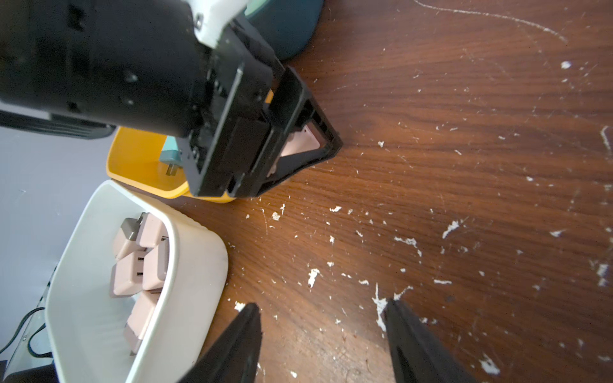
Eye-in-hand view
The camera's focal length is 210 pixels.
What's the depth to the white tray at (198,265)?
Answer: 18.8 cm
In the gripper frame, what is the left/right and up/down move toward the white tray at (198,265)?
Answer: 10.4 cm left, 5.0 cm down
